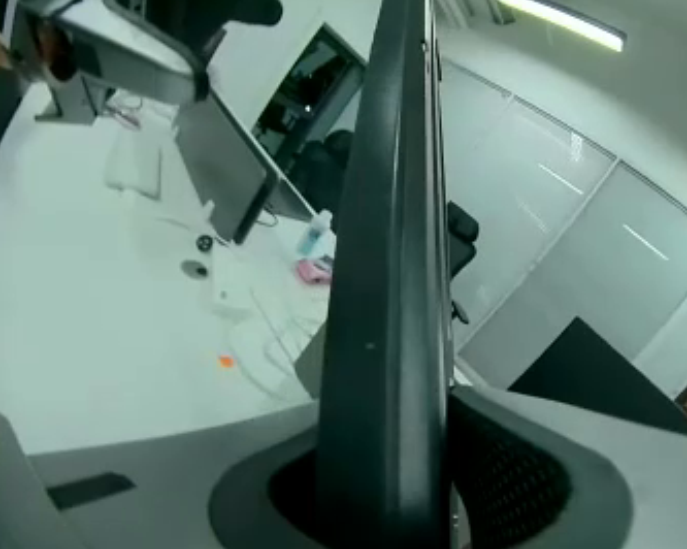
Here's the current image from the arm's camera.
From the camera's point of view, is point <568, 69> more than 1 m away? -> yes
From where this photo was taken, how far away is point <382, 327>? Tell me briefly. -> It's about 0.07 m away.
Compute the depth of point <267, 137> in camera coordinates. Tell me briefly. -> It's 3.38 m away.
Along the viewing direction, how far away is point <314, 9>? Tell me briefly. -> About 2.27 m from the camera.
